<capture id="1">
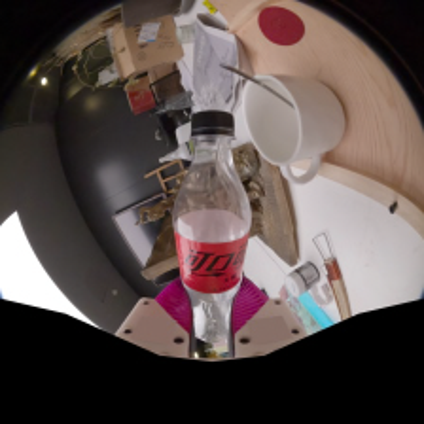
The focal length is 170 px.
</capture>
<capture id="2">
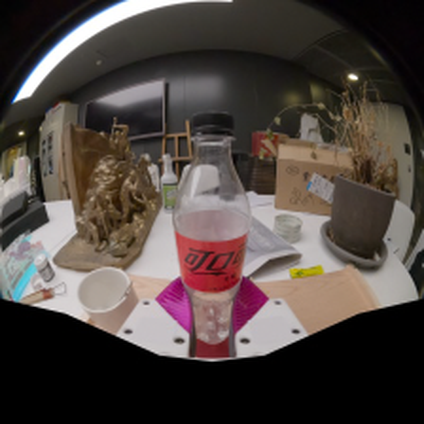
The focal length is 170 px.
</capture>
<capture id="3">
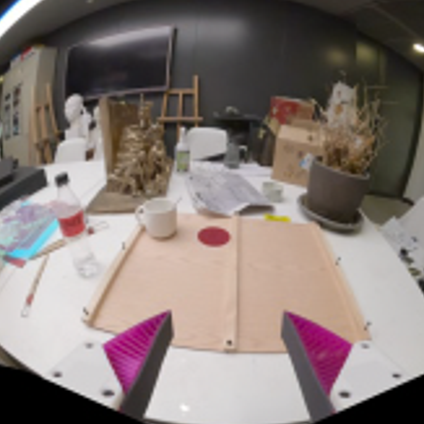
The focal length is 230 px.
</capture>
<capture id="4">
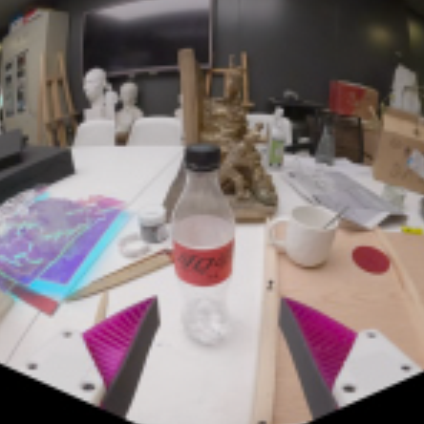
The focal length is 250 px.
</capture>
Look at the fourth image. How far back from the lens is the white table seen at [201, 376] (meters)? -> 0.25
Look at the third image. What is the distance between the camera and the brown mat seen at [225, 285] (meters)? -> 0.47
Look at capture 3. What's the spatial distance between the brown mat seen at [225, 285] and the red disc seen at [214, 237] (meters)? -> 0.17
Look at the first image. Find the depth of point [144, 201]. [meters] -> 2.18
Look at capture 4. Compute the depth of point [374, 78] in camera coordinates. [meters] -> 1.96
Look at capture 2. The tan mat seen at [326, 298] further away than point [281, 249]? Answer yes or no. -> no
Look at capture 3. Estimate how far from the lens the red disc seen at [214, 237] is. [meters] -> 0.62
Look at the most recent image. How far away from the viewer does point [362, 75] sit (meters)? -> 1.97
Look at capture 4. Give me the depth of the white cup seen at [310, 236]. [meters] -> 0.38
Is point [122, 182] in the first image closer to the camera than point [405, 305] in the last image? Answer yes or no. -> no
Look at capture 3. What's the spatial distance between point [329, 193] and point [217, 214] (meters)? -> 0.37
